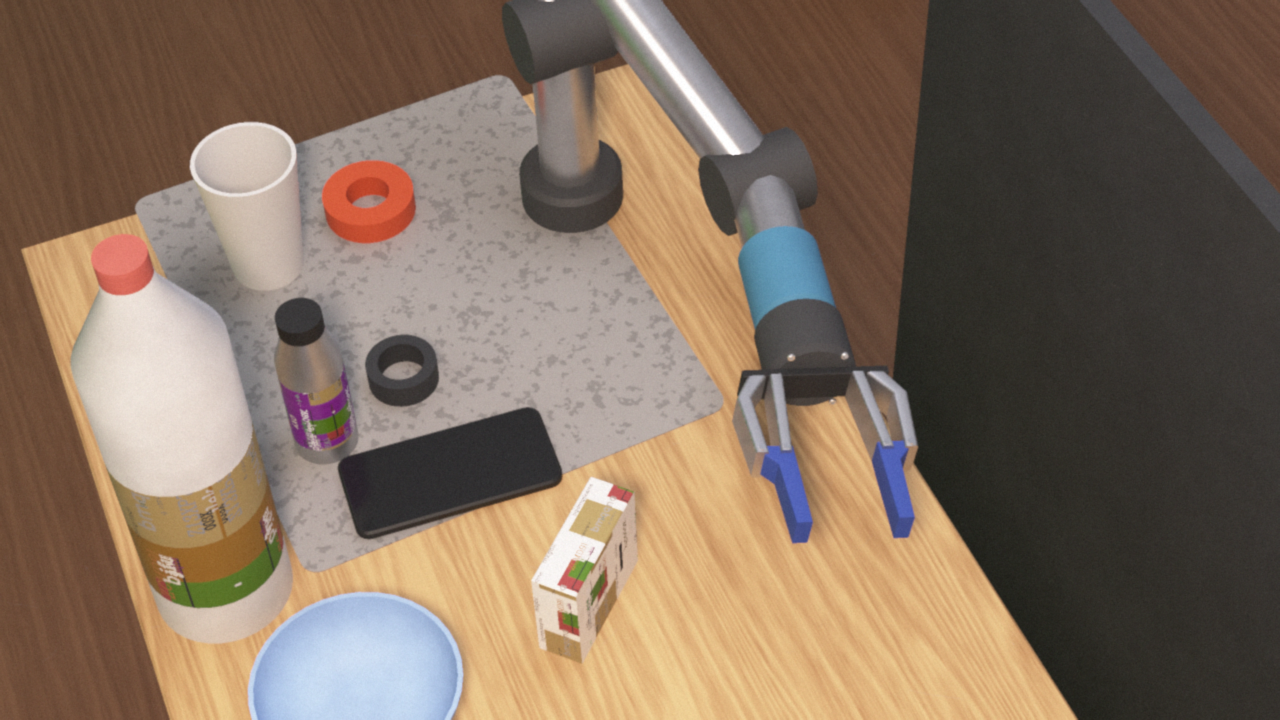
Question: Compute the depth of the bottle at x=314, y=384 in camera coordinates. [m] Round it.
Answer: 1.4

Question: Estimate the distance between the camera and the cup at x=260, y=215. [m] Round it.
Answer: 1.5

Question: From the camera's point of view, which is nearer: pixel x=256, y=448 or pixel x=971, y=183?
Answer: pixel x=256, y=448

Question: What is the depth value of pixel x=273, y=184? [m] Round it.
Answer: 1.4

